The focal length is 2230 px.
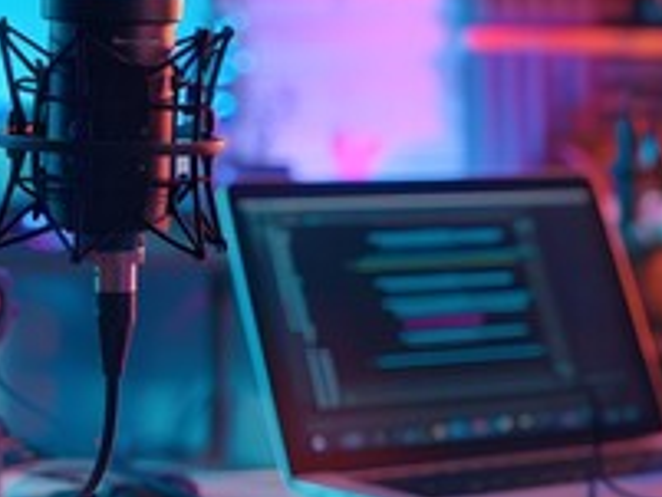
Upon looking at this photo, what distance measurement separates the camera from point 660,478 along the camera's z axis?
1.87 metres

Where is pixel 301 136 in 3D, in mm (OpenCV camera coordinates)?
(-55, -210, 4201)

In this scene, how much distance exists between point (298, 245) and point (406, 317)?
12cm

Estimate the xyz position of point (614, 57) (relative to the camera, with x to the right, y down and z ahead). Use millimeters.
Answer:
(582, -393, 4563)

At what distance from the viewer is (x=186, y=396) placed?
231 cm

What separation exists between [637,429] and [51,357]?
0.69 metres

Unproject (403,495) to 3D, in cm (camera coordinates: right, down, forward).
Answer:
(6, 19, 176)

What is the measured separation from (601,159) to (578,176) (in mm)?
2266

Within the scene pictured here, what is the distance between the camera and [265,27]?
4.15m

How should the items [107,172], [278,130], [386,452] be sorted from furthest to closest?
[278,130]
[386,452]
[107,172]

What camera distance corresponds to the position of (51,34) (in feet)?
4.30

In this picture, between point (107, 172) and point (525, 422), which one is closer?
point (107, 172)

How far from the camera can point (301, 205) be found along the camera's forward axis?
196cm

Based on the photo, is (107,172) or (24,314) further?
(24,314)

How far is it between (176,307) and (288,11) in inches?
70.2

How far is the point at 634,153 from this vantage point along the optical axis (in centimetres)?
275

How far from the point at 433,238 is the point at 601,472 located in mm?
271

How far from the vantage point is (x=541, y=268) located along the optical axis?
2.05 meters

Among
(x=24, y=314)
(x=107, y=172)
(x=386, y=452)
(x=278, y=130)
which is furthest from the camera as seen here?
(x=278, y=130)

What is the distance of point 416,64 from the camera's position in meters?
4.40

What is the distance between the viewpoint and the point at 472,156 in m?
4.45

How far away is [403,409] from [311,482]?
0.12m
